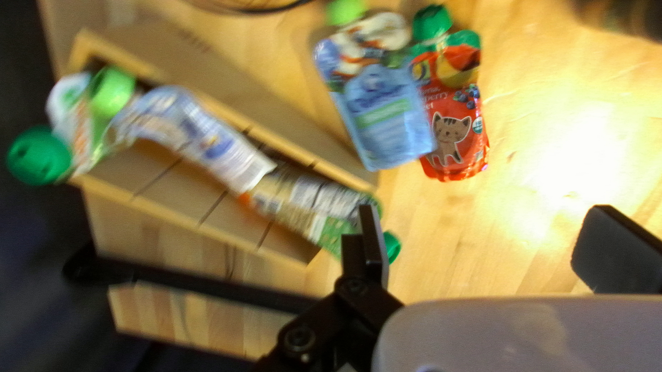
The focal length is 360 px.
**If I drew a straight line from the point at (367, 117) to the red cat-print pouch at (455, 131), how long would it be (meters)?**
around 0.080m

